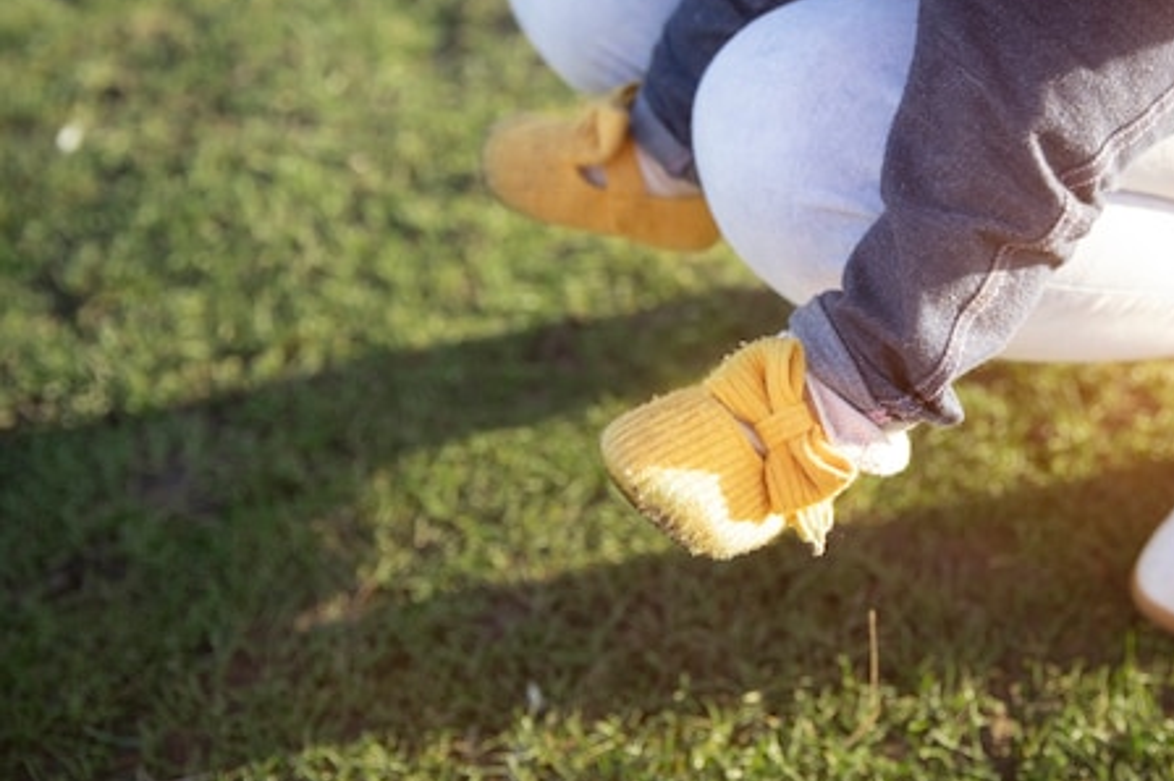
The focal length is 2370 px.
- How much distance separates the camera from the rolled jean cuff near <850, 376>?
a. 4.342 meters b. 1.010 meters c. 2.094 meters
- b
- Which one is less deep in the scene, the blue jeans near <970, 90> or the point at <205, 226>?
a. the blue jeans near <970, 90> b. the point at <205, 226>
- a
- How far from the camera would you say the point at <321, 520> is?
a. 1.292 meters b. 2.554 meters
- a
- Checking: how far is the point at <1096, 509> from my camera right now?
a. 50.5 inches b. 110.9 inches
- a
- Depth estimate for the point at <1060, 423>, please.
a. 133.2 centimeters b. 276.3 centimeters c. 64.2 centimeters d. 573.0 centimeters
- a
